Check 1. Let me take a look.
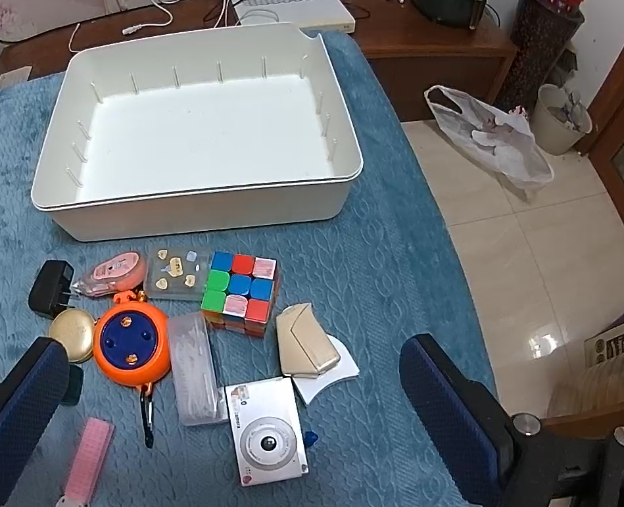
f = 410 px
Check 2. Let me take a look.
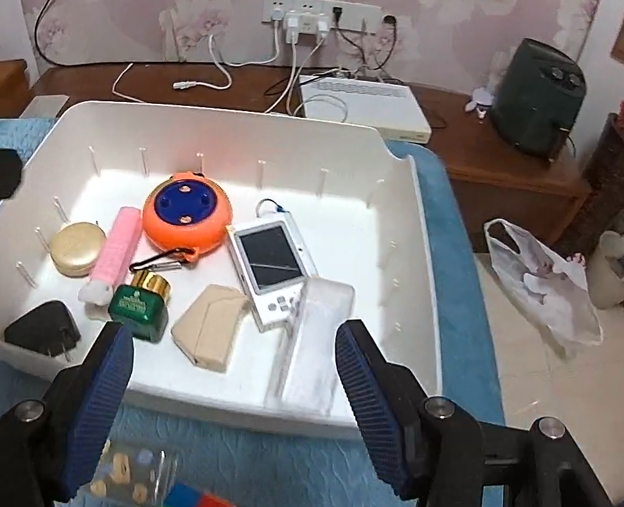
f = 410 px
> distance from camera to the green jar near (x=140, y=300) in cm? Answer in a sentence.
It's about 26.2 centimetres away.
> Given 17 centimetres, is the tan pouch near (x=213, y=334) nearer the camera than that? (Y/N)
N
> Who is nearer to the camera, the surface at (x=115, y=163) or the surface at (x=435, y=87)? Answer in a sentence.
Pretty sure it's the surface at (x=115, y=163).
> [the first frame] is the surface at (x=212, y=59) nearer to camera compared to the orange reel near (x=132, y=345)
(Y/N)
N
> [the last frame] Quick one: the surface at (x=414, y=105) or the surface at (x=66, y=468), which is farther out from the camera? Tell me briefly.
Looks like the surface at (x=414, y=105).
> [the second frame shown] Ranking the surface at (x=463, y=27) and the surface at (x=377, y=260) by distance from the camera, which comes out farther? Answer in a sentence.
That would be the surface at (x=463, y=27).
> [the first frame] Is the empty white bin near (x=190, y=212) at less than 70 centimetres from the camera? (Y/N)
Y
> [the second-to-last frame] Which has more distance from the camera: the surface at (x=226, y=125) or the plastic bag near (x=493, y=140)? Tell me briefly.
The plastic bag near (x=493, y=140), I'd say.
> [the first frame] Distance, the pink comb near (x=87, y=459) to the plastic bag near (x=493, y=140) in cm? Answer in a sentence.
The distance is about 145.9 centimetres.
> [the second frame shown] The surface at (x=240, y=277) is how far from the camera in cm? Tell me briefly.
About 32.1 centimetres from the camera.
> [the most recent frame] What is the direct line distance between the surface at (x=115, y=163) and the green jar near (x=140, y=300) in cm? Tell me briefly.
About 18.3 centimetres apart.
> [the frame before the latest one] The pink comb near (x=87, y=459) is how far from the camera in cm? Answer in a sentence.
I'd say 27.7 centimetres.
